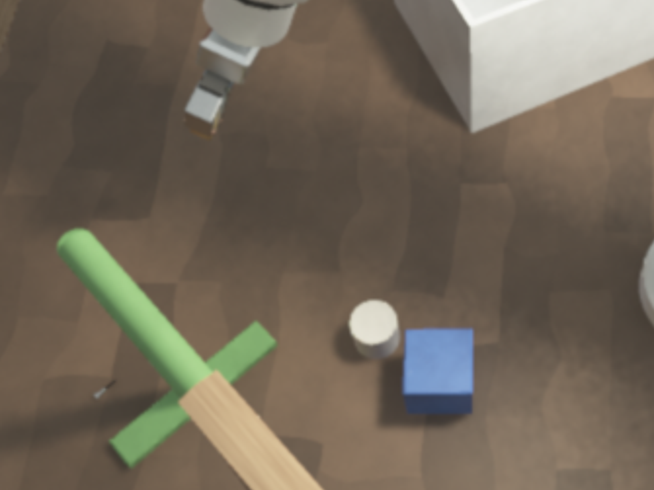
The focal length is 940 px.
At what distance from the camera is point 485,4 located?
3.423ft

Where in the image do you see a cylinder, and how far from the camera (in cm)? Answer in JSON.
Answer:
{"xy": [375, 328], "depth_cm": 84.4}

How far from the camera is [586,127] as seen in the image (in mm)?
954

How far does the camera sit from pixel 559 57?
91.4 centimetres

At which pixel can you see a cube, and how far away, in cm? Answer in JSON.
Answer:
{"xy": [438, 371], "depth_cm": 79.8}

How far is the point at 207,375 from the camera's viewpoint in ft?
1.846

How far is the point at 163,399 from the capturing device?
0.874 meters

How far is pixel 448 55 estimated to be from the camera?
3.069 ft

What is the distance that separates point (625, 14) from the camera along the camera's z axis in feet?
2.934

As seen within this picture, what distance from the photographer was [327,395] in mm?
865
